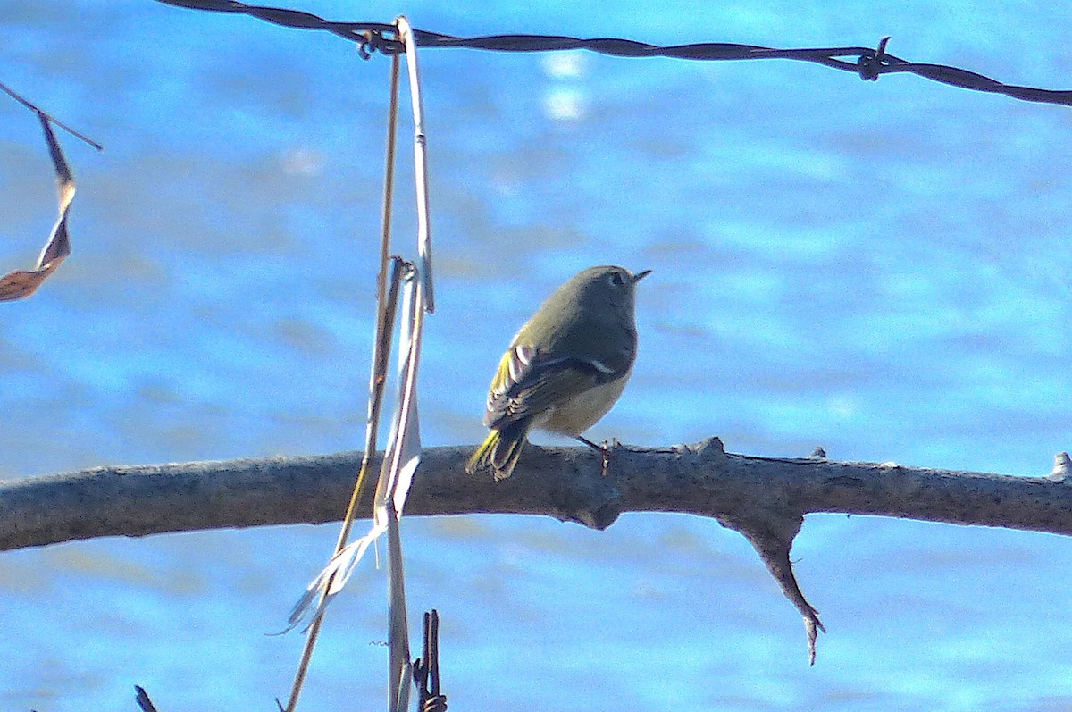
Q1. How much farther off is the small green bird seen at (562, 365) than the surface at (540, 497)? Answer in centimeters. Format: JSON
A1. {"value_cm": 15.9}

Q2. Quick one: depth of the surface at (558, 382)? Answer in centimeters. Format: JSON
A2. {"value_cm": 59.4}

Q3. Checking: how far is the surface at (229, 499) from my camera right now? Answer in centimeters. Format: JSON
A3. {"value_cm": 41.5}

Q4. For the log: distance between the surface at (229, 499) and the small green bird seen at (562, 365)? Answer in centimeters. Format: JSON
A4. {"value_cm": 21.0}

